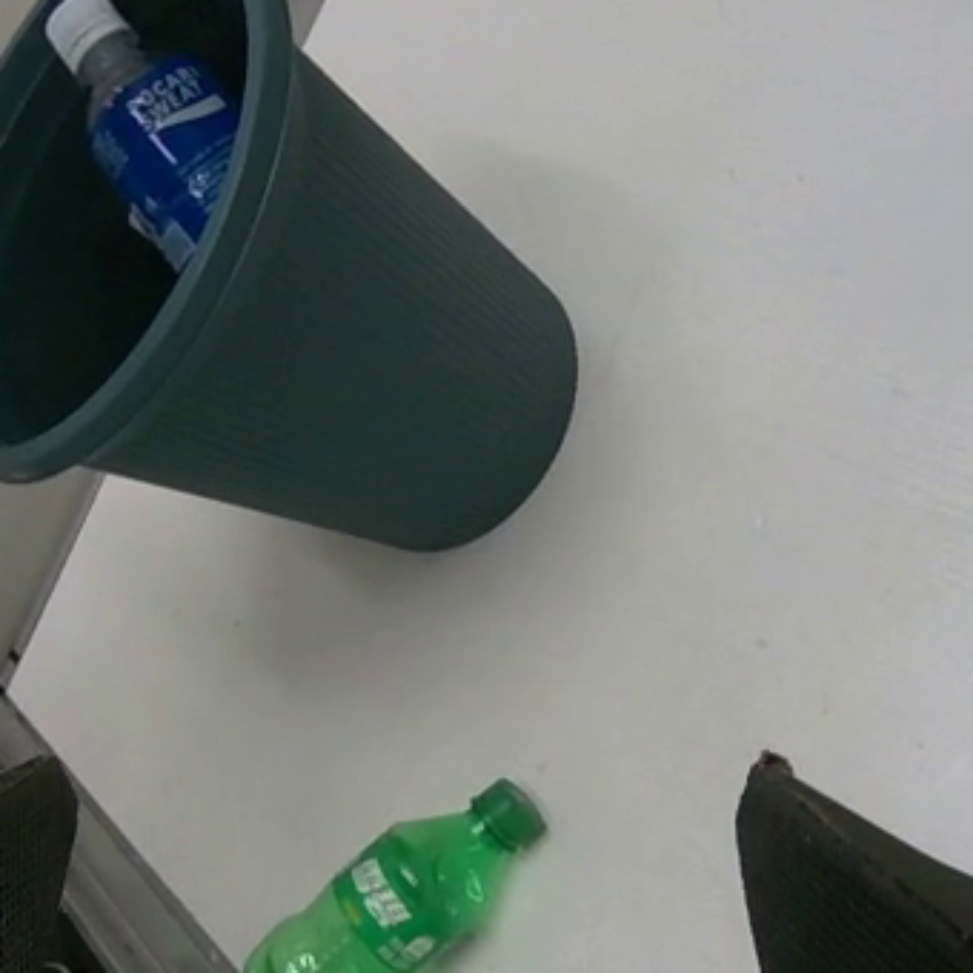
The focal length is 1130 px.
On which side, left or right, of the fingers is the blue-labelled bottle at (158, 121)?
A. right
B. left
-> B
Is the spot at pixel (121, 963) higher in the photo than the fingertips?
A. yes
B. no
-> B
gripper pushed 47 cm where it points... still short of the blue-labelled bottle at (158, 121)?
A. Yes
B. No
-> B
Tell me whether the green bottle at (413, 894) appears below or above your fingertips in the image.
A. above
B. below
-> B
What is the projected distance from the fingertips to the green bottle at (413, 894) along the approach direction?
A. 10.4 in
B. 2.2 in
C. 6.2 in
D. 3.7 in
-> C
